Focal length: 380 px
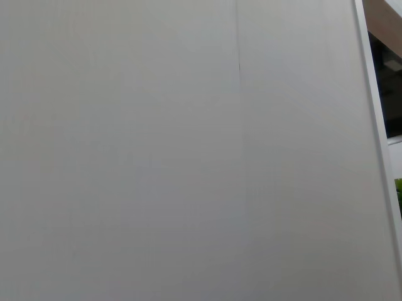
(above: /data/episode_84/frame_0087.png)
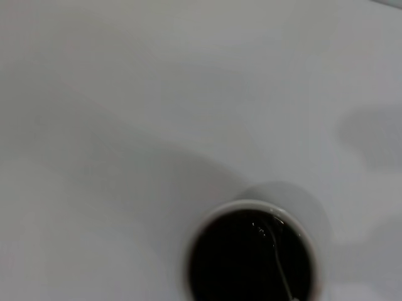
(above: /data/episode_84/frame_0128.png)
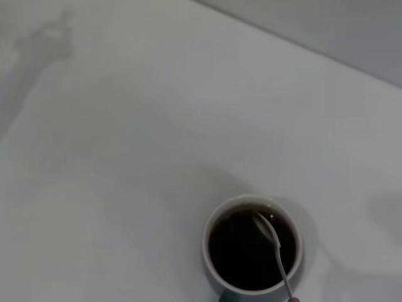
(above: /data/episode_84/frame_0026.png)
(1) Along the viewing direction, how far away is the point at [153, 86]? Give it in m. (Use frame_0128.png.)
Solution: Roughly 0.342 metres
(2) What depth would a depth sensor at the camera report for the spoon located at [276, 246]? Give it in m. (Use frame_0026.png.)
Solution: Roughly 0.328 metres
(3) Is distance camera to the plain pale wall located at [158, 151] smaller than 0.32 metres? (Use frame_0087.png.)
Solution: No
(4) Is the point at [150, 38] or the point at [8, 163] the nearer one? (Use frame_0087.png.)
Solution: The point at [8, 163]
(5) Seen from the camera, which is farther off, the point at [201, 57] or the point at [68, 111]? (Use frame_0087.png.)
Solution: The point at [201, 57]
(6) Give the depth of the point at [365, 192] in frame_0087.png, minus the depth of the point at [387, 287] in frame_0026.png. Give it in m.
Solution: 0.519 metres
